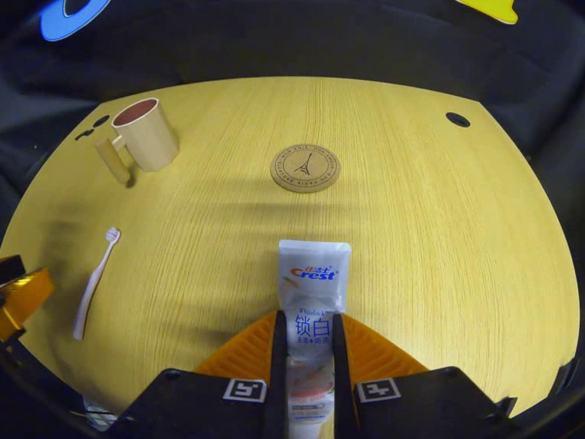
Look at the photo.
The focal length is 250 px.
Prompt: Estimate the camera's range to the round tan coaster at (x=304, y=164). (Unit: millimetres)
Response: Its depth is about 338 millimetres.

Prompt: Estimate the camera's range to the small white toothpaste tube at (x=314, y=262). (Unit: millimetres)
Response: Its depth is about 140 millimetres.

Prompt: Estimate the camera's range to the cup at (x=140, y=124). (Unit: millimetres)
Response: Its depth is about 257 millimetres.

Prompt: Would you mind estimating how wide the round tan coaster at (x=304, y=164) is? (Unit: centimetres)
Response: It measures about 9.5 centimetres.

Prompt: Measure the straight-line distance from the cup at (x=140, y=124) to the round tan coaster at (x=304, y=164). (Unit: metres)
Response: About 0.241 metres apart.

